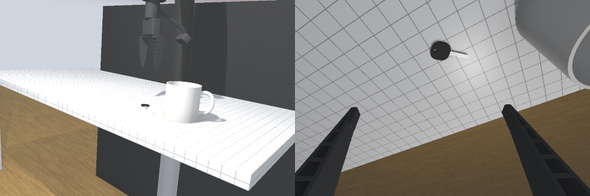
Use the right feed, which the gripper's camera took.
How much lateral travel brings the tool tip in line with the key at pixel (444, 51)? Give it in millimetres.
Right 19 mm

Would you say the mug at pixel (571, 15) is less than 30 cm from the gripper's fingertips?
Yes

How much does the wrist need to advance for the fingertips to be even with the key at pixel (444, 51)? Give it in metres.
Roughly 0.106 m

